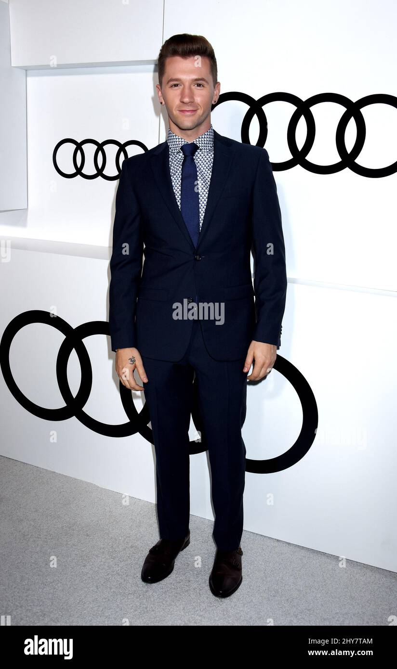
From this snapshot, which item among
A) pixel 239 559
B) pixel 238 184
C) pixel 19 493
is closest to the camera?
pixel 238 184

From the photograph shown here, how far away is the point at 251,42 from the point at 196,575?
2.08 m

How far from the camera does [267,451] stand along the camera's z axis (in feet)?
7.50

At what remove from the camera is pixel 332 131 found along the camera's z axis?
2047 millimetres

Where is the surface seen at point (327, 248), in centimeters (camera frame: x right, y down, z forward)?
(52, -35, 215)

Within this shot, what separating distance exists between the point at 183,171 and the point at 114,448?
1.42 m

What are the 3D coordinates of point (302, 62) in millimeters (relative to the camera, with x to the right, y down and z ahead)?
(392, -1025, 2016)

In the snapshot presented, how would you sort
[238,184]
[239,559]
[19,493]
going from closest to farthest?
[238,184], [239,559], [19,493]

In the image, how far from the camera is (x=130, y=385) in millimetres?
1912

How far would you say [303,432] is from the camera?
2.21 meters

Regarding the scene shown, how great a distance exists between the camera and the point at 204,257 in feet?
5.72

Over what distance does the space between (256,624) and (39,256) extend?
1838 millimetres

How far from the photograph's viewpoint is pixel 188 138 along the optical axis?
178 cm

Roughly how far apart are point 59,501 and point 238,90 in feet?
6.53

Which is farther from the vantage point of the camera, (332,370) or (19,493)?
(19,493)

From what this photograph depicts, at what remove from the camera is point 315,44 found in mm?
1981

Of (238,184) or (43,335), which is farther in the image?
(43,335)

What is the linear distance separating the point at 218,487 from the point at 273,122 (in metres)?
1.43

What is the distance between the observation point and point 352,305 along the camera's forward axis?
2.03m

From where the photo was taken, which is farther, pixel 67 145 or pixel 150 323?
pixel 67 145

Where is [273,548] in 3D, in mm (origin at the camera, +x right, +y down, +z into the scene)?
(317, 909, 2270)

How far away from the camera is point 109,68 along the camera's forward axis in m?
2.54

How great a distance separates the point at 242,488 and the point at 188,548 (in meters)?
0.45
